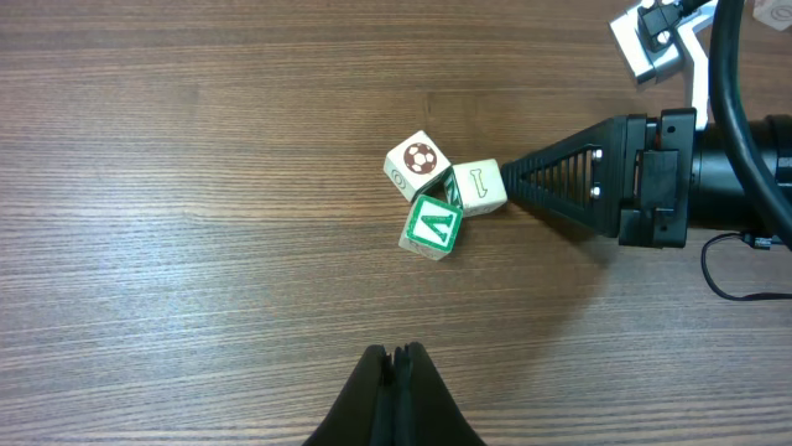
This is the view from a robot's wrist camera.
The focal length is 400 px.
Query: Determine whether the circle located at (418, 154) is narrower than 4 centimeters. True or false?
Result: true
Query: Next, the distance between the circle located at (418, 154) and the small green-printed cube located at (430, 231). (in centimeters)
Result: The distance of the circle located at (418, 154) from the small green-printed cube located at (430, 231) is about 5.0 centimeters.
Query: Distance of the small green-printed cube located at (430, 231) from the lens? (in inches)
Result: The small green-printed cube located at (430, 231) has a depth from the camera of 9.6 inches.
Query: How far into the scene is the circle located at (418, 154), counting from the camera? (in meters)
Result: Along the camera's viewing axis, the circle located at (418, 154) is 0.254 meters out.
